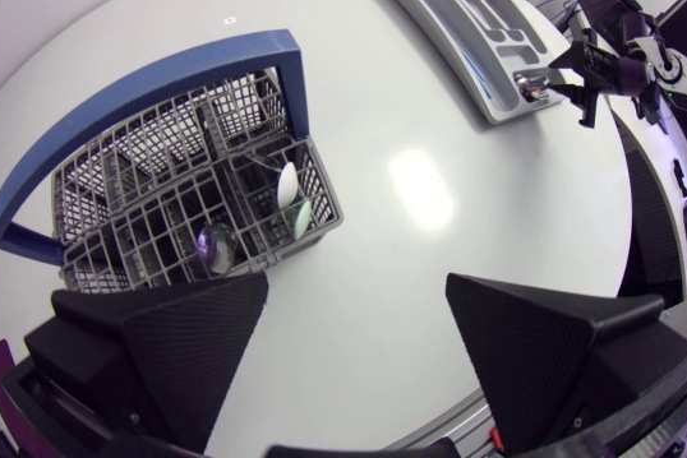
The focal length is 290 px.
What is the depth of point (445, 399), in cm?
28.4
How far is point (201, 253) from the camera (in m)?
0.141
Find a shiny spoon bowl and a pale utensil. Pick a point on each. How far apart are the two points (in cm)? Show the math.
Shiny spoon bowl: pixel (211, 248), depth ~ 14.4 cm
Pale utensil: pixel (290, 188), depth ~ 16.2 cm
Offset across the image ~ 5.4 cm
Depth offset = 16.2 - 14.4 = 1.8 cm
Distance = sqrt(offset across the image**2 + depth offset**2) = sqrt(5.4**2 + 1.8**2) = 5.7 cm
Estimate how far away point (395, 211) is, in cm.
32.5
